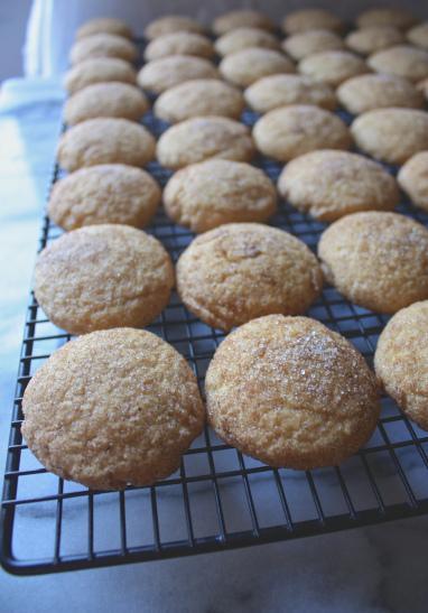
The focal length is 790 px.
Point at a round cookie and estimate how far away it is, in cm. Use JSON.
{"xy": [112, 409], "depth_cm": 27.3}
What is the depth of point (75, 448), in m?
0.268
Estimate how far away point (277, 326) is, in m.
0.303
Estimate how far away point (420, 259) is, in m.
0.336
